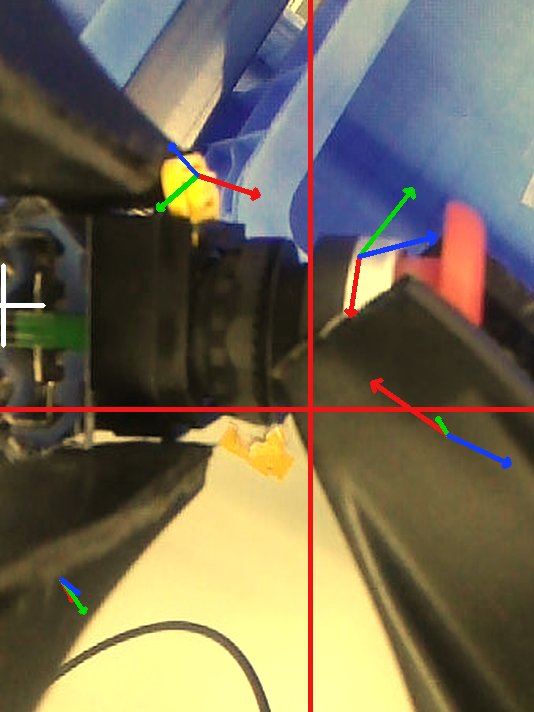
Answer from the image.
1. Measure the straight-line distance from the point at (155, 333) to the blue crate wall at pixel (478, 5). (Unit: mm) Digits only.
355
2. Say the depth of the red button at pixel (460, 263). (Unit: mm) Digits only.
99
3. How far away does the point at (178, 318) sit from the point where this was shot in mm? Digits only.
108
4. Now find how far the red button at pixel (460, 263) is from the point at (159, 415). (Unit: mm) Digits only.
48
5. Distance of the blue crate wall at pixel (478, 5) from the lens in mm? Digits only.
389
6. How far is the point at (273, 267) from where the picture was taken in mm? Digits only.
108
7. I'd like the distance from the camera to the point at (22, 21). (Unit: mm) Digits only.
73
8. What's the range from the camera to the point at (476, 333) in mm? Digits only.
88
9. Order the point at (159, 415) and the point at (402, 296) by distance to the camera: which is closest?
point at (402, 296)
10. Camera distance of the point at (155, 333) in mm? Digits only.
109
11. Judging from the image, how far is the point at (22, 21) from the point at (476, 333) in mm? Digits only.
57
